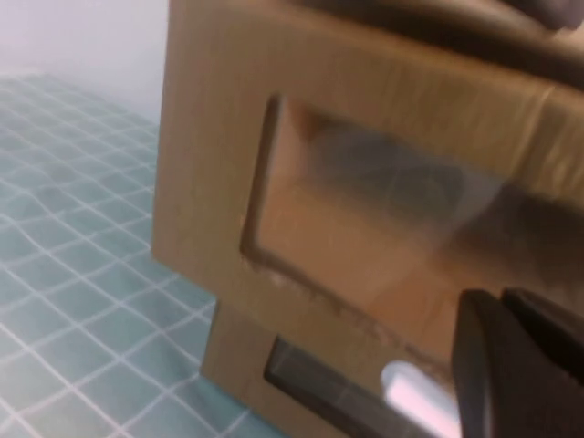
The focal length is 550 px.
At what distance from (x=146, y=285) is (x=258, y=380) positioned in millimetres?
143

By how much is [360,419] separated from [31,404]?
0.621ft

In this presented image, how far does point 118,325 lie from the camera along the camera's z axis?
392 millimetres

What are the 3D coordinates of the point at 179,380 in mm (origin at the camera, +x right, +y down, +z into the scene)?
(-69, 102, 362)

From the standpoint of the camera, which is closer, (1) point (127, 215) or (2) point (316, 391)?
(2) point (316, 391)

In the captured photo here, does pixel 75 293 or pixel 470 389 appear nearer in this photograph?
pixel 470 389

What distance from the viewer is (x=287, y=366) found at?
1.081 feet

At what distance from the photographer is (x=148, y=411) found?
1.107ft

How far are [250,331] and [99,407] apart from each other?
0.332 feet

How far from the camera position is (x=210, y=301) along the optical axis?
0.437 m

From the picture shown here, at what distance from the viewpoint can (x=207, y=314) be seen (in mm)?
425

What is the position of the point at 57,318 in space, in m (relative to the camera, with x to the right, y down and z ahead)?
(-0.157, 0.065, 0.383)

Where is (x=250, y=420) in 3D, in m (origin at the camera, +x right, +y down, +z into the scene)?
(-0.022, 0.123, 0.348)

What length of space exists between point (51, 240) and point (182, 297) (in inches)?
4.75

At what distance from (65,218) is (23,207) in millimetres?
37

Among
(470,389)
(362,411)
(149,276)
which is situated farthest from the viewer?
(149,276)

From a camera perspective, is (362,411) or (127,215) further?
(127,215)

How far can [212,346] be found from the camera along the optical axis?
1.143 feet

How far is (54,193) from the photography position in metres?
0.519

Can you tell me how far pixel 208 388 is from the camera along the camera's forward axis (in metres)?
0.362

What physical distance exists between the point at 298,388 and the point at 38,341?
0.172 meters

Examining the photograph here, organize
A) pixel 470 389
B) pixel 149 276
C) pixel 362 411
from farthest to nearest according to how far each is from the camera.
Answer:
pixel 149 276, pixel 362 411, pixel 470 389

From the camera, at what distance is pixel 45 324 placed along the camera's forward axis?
14.75 inches
